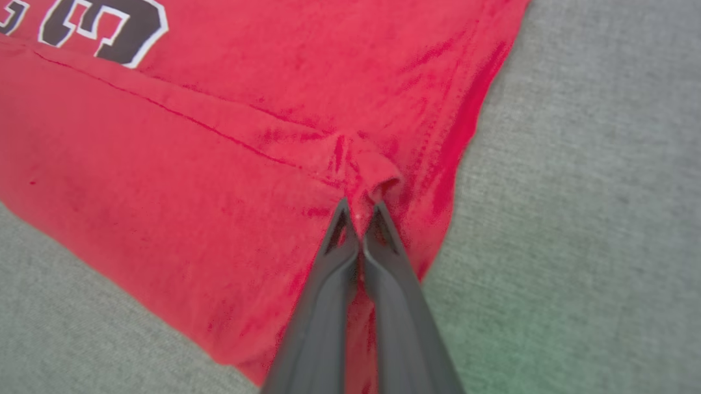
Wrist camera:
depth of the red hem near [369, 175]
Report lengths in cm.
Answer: 10.4 cm
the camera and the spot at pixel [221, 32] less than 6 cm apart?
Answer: no
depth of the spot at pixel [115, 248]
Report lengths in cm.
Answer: 12.1 cm
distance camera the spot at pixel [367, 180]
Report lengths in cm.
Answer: 10.4 cm
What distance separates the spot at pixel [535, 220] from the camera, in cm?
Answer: 10.0 cm
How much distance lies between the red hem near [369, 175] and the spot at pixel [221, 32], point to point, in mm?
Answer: 93 mm
